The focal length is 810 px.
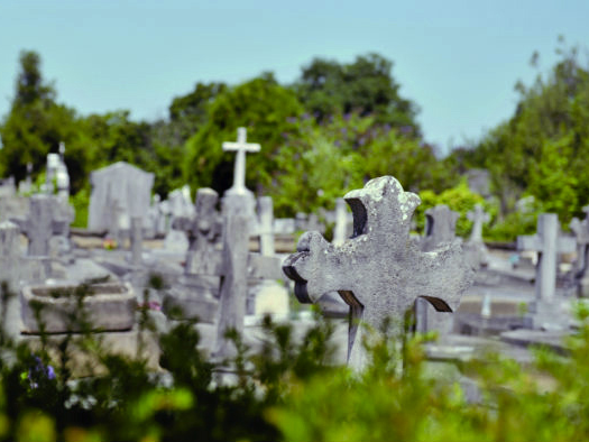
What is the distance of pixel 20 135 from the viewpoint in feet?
167

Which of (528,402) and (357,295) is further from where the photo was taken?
(357,295)

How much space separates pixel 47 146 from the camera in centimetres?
5033

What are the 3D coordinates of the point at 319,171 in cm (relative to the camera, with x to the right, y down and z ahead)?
(80, -161, 2631)

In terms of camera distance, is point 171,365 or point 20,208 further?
point 20,208

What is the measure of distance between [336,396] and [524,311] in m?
11.3

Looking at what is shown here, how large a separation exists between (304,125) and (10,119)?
27333 mm

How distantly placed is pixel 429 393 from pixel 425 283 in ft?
6.38

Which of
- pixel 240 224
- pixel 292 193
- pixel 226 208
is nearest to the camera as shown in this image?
pixel 240 224

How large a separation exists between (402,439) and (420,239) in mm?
9327

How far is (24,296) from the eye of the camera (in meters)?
7.04

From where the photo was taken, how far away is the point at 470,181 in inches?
2172

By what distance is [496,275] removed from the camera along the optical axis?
1833cm

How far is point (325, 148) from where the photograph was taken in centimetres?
2796

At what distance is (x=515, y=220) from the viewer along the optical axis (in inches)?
1209

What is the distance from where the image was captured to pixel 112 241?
2378cm

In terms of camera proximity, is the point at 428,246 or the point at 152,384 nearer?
the point at 152,384

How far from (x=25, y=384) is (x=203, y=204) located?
1044 cm

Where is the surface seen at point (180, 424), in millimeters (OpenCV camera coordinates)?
(-261, 465, 1845)

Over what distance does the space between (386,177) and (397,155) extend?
20.2 metres

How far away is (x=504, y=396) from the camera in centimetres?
193

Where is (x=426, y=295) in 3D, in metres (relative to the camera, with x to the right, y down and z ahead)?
(0.63, 0.36, 3.93)

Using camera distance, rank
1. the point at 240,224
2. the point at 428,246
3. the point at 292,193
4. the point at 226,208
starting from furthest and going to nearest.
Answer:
the point at 292,193 → the point at 226,208 → the point at 428,246 → the point at 240,224
